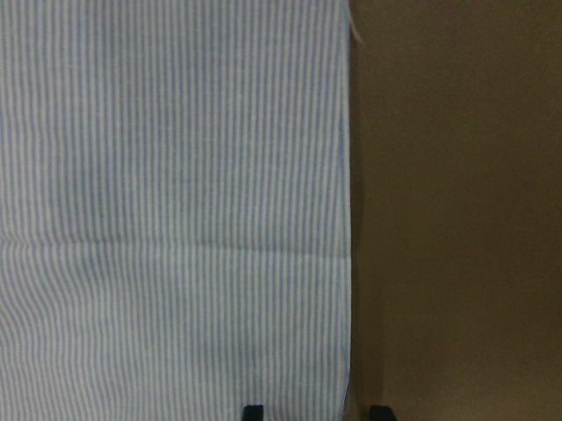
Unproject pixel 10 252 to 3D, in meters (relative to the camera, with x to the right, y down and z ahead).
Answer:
(-0.098, 0.016, 0.146)

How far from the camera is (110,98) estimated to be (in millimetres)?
138

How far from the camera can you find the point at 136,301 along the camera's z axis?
15.0 centimetres

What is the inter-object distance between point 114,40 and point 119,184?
0.05 metres

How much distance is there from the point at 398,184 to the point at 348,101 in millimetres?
33

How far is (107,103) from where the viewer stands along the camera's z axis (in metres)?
0.14

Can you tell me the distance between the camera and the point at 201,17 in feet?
0.43

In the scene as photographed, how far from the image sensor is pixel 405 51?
13.1 cm

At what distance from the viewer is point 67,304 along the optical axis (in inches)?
5.95

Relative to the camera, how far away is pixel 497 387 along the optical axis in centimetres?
15.0

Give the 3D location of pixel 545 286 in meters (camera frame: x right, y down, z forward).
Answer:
(0.092, 0.027, 0.142)

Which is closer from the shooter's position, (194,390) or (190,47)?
(190,47)

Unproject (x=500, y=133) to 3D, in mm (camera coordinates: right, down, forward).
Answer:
(72, -25, 134)

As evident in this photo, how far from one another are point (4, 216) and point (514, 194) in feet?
0.58

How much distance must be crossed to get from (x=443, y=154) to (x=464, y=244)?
0.03 meters

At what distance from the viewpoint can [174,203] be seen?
142 mm

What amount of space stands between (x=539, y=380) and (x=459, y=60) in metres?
0.12

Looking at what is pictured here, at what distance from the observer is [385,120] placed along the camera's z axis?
13.5 centimetres
